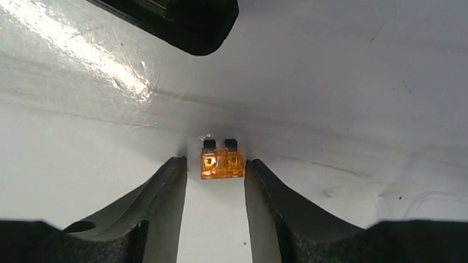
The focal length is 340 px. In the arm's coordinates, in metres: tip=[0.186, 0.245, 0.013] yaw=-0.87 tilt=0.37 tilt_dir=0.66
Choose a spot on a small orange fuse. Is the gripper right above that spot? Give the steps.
Small orange fuse: pixel (220, 164)
Going straight down, the gripper lands at: (208, 165)
Gap right in the picture ≈ 0.005 m
Gap up in the picture ≈ 0.005 m
Picture right, in the arm's axes = (cos(yaw), sin(yaw)) = (cos(-0.87), sin(-0.87)) = (0.645, -0.764)
Picture up, in the arm's axes = (-sin(yaw), cos(yaw)) = (0.764, 0.645)
Move = gap right · picture right + gap up · picture up = 0.005 · (0.645, -0.764) + 0.005 · (0.764, 0.645) = (0.007, -0.001) m
Goal = tip + move = (0.186, 0.245) + (0.007, -0.001) = (0.193, 0.244) m
Distance to move = √(0.007² + (-0.001)²) = 0.007 m
Lined up (within 0.02 m)? 0.007 < 0.02, so yes
